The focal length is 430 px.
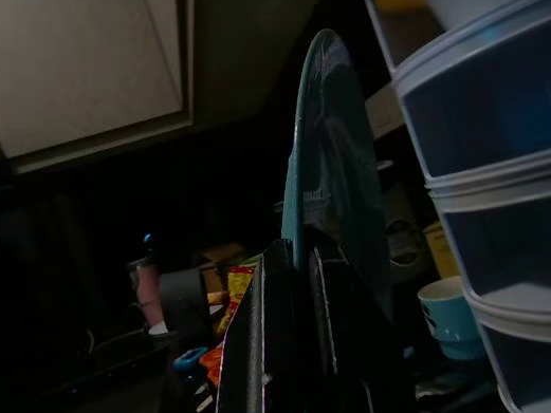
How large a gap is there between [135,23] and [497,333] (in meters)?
0.891

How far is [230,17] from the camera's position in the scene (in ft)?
2.015

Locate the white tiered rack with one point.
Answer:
(517,202)

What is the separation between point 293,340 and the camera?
0.239 ft

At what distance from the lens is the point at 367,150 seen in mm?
200

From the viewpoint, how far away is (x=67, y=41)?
0.894 metres

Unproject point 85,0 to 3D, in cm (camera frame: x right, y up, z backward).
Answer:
(-41.5, 44.9, -89.7)

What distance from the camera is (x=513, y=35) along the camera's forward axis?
273 mm

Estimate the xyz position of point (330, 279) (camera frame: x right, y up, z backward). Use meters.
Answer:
(0.010, -0.014, -0.083)

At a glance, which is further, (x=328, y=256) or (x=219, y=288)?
(x=219, y=288)

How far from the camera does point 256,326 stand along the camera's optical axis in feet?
0.252

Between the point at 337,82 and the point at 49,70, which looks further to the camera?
the point at 49,70

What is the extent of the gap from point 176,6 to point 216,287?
585 millimetres

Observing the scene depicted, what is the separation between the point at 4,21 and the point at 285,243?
1050 millimetres

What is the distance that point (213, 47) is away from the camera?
2.285 feet

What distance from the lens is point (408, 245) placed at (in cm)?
64.6

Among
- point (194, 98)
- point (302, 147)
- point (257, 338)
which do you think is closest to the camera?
point (257, 338)

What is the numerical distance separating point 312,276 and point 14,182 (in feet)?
3.644
